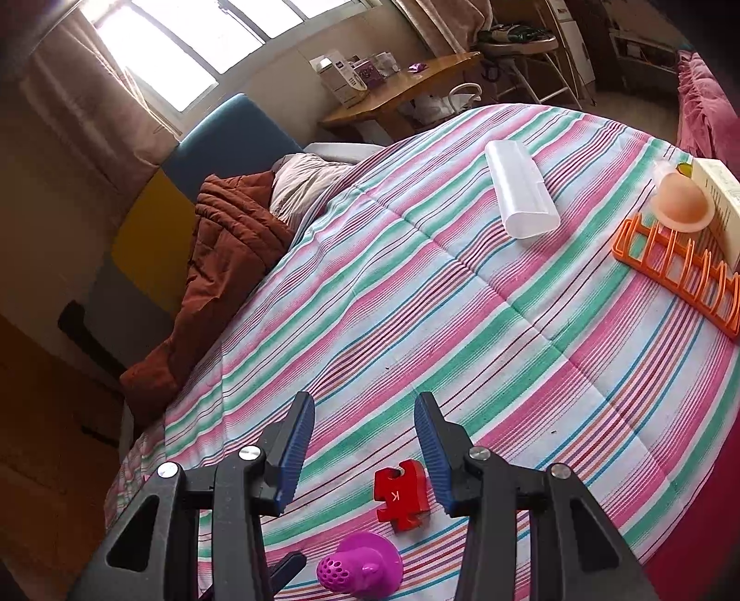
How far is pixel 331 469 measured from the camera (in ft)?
0.687

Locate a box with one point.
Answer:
[719,198]

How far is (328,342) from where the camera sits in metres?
0.291

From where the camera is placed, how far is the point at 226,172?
0.741 metres

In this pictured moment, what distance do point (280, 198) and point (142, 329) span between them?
0.810 metres

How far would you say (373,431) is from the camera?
0.681 ft

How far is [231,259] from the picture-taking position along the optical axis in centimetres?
43.5

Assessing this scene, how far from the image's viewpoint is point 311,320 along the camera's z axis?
32.4 cm

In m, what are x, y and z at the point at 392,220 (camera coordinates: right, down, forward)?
(0.035, -0.125, 0.334)

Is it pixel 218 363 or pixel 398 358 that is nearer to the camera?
pixel 398 358

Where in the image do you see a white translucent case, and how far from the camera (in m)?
[521, 190], 0.209 m

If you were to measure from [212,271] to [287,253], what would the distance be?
142 mm

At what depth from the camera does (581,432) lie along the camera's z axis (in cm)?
12.3

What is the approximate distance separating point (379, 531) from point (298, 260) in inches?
14.11

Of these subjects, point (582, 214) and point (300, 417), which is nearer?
point (300, 417)

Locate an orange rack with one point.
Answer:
(680, 264)

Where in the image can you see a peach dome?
[680, 200]

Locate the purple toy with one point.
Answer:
[358, 568]

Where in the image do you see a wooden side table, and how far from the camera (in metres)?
(403, 88), 0.633 metres

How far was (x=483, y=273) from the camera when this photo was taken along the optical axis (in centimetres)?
22.4

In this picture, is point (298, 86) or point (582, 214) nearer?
point (582, 214)

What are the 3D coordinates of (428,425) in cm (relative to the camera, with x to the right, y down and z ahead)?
(2.4, 3.7, 9.7)

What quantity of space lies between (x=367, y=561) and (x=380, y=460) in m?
0.078
